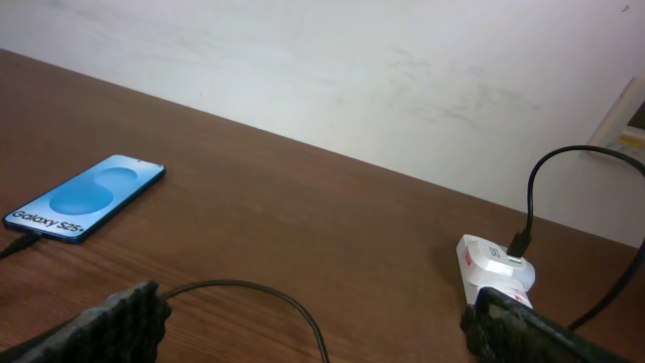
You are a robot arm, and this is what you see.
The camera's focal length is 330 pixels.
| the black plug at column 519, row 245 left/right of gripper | right |
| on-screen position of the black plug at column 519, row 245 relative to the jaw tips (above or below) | above |
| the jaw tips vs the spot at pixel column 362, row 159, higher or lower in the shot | lower |
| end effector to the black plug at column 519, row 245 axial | 21.8 centimeters |
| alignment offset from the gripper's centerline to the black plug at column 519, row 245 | right by 21.3 centimeters, down by 13.6 centimeters |
